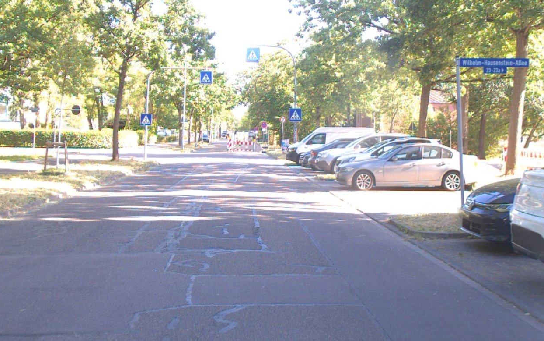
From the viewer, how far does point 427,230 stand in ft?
38.6

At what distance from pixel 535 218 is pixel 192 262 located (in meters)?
4.03

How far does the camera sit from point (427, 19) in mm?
25661

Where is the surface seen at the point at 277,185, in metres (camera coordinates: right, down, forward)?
(0.17, 0.45, 23.03)

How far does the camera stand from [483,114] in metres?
62.5

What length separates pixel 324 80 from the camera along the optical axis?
171ft

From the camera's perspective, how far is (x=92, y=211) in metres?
14.7

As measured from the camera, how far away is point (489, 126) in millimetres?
66398

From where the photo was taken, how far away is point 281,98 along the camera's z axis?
75.4 metres

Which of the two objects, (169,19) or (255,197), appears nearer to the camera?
(255,197)

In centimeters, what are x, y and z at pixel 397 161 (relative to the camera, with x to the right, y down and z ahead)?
(387, -26, 2179)

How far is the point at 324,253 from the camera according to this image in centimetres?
951

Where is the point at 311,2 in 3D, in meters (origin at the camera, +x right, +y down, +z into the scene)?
(1.95, -7.96, 34.98)

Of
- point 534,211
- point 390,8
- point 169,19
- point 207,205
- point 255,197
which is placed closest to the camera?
point 534,211

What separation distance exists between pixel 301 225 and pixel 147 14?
2626 cm

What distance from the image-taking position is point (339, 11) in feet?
108

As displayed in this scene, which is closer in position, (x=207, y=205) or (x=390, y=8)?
(x=207, y=205)

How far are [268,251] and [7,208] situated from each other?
24.3 feet

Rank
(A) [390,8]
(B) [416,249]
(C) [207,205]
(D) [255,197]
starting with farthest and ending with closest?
(A) [390,8]
(D) [255,197]
(C) [207,205]
(B) [416,249]

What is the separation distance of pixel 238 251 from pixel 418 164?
43.5 ft

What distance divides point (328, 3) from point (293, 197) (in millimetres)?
21717

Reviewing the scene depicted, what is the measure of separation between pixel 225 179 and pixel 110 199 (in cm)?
851

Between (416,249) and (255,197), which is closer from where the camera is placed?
(416,249)
